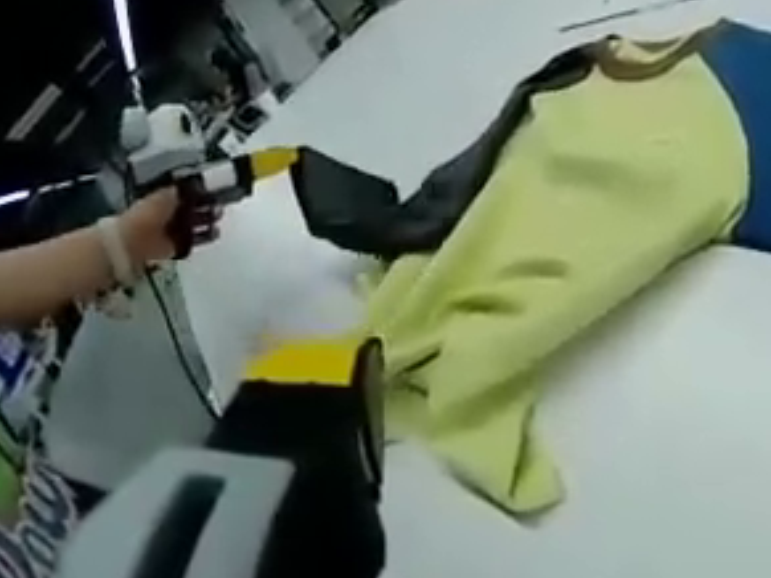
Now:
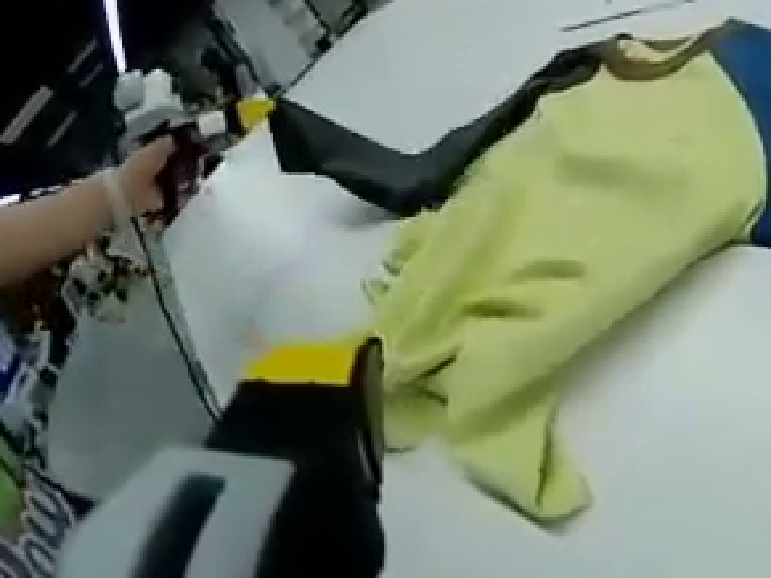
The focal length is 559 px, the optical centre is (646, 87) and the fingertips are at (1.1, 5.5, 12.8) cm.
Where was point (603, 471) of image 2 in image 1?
[577, 465]
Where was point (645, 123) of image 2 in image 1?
[634, 124]
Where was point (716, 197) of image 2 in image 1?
[699, 197]
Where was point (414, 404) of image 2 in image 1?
[399, 397]
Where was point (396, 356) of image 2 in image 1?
[388, 352]
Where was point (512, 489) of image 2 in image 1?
[488, 482]
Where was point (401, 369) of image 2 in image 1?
[390, 364]
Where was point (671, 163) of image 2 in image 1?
[659, 164]
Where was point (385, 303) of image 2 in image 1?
[376, 298]
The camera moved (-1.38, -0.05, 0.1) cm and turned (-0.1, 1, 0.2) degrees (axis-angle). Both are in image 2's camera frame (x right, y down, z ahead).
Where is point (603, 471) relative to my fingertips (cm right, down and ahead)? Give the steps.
Match in image 1: (577, 465)
Lens distortion: too large to triangulate
Estimated depth ≈ 19.6 cm
Right of the camera ≈ -1.8 cm
Down from the camera ≈ 16.3 cm
Offset = (right, down, depth) - fingertips = (-1.8, 16.3, 19.6) - (1.1, 5.5, 12.8) = (-2.9, 10.8, 6.8) cm
Would the fingertips close on that exact spot? no
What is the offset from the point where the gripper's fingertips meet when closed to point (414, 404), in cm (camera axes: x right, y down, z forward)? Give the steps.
Match in image 1: (399, 397)
Lens distortion: too large to triangulate
Estimated depth ≈ 26.4 cm
Right of the camera ≈ -13.3 cm
Down from the camera ≈ 18.2 cm
Offset = (right, down, depth) - fingertips = (-13.3, 18.2, 26.4) - (1.1, 5.5, 12.8) = (-14.4, 12.7, 13.6) cm
Would the fingertips close on that exact spot? no
